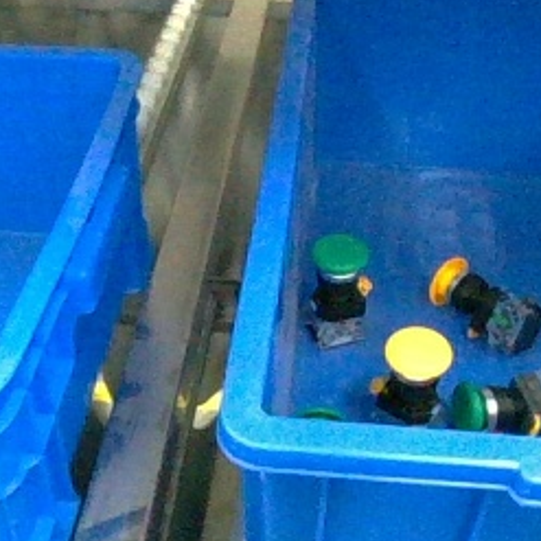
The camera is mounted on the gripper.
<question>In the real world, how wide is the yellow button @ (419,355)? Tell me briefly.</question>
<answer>The width of the yellow button @ (419,355) is 0.040 m.</answer>
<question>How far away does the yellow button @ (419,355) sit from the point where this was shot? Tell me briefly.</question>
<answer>Measured from the camera, the yellow button @ (419,355) is 0.532 m away.</answer>
